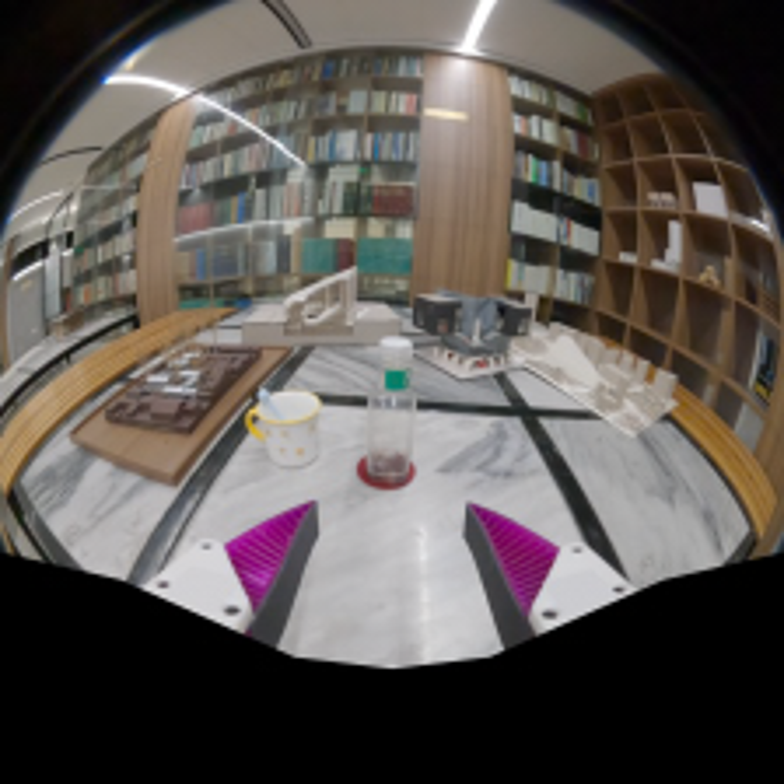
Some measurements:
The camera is 31.8 cm above the work surface.
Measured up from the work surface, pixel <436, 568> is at 0.0 cm.
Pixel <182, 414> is 3.9 cm above the work surface.
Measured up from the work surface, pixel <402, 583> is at 0.0 cm.
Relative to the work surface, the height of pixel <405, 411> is 12.7 cm.
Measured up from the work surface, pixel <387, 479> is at 1.7 cm.
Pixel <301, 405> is 7.0 cm above the work surface.
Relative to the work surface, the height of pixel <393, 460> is 5.5 cm.
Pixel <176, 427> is 2.9 cm above the work surface.
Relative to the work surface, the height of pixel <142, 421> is 3.3 cm.
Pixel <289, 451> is 3.5 cm above the work surface.
